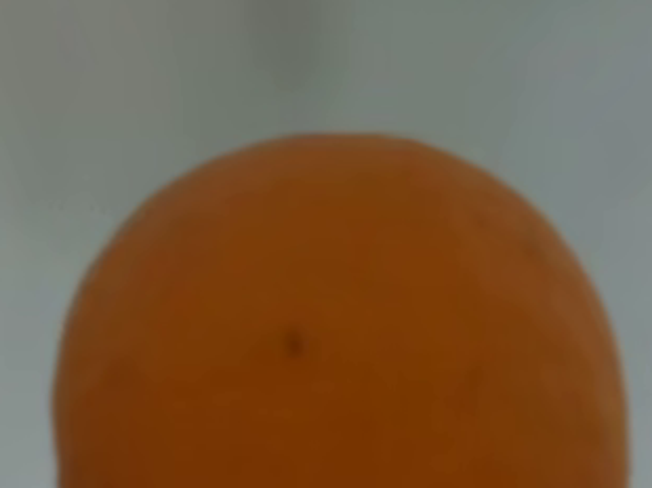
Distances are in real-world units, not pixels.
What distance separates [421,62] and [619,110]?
0.038 m

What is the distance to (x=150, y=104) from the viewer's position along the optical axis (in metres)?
0.235

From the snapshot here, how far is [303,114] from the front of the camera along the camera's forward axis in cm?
23.8

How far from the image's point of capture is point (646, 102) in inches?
9.52

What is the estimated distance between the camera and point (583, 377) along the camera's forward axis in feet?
0.815

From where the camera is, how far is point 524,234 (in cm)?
24.4

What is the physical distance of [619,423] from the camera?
0.252 meters

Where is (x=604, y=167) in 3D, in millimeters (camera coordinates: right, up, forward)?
(53, 14, 244)

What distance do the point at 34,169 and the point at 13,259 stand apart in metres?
0.018

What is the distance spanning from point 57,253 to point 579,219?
0.325 ft

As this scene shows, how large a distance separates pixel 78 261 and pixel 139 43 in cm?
4.2

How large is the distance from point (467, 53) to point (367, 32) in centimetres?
1.9

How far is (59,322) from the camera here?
0.796 feet

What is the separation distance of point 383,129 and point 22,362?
0.082 metres

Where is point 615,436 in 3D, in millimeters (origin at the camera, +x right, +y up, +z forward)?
(57, -38, 253)

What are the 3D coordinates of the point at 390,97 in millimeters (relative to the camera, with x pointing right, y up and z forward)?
(12, 27, 238)

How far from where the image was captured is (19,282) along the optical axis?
0.791 ft

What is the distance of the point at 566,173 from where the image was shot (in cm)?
24.4
